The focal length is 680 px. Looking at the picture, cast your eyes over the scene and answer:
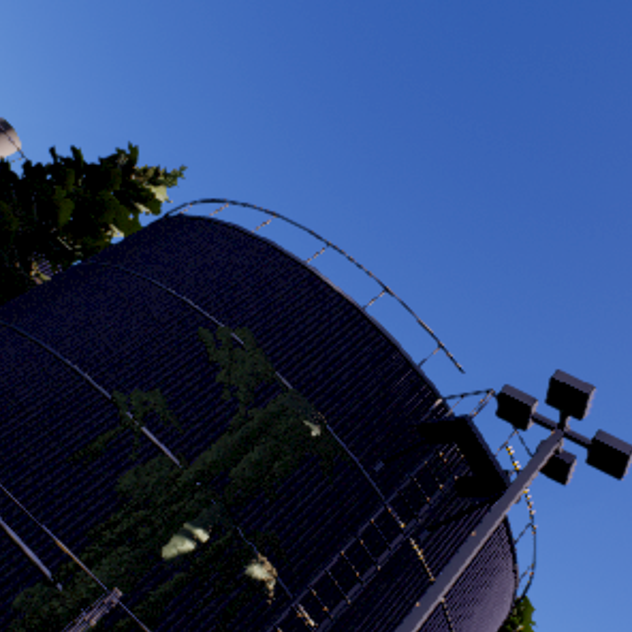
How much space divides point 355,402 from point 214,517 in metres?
4.44

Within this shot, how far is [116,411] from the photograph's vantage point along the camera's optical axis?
1488cm

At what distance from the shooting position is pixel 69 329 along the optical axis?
16.8m

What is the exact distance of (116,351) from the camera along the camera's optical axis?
52.7 feet

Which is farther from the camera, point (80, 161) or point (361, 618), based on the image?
point (80, 161)

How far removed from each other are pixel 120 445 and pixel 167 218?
9.55 metres

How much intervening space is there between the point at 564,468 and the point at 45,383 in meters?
11.0

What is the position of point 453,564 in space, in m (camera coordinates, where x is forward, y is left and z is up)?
(9.75, -2.03, -3.68)

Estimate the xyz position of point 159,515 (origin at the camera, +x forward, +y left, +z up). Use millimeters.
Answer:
(13656, 3082, -4006)

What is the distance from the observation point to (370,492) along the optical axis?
15.6 meters

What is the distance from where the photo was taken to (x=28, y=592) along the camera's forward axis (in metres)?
12.5

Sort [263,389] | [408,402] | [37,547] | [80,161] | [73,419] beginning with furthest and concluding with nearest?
[80,161] → [408,402] → [263,389] → [73,419] → [37,547]

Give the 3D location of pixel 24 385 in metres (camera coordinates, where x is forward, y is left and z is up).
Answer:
(15.40, 6.33, -1.57)

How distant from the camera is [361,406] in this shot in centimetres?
1633

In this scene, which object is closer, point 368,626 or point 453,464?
point 368,626

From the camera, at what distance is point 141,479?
13.9 m

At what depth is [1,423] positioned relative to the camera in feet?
47.8

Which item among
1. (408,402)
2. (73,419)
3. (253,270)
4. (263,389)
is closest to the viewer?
(73,419)

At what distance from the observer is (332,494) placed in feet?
49.8

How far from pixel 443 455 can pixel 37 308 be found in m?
11.0

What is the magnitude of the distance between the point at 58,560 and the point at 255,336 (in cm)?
643

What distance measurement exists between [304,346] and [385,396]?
2332 millimetres
